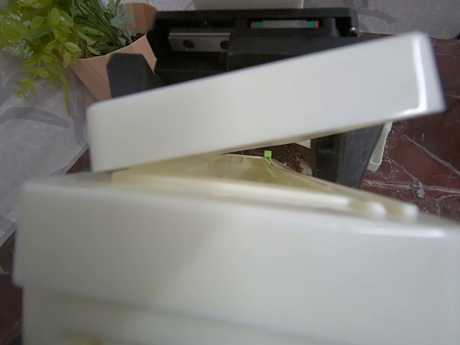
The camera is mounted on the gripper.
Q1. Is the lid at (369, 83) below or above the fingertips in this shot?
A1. above

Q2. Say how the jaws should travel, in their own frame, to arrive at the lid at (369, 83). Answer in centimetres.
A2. 3.4 centimetres to the right; 7.6 centimetres up; 1.1 centimetres back

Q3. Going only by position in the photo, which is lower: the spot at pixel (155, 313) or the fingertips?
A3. the spot at pixel (155, 313)

